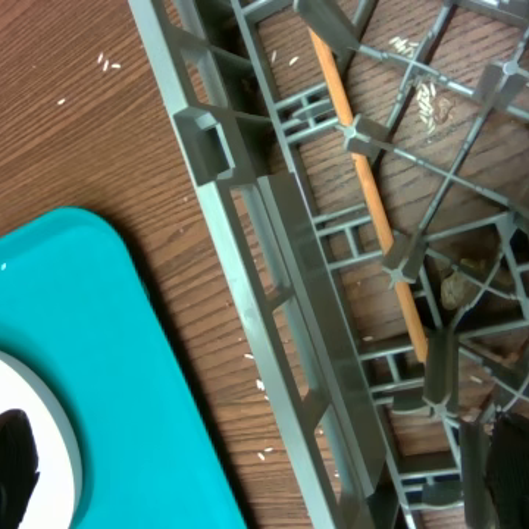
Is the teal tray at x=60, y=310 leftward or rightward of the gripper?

left

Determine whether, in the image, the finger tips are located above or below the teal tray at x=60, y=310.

below

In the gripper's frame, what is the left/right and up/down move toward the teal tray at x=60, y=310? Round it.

6 in to the left / 4 in down

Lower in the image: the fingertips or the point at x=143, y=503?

the point at x=143, y=503

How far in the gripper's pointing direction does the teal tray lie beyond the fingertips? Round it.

9 in

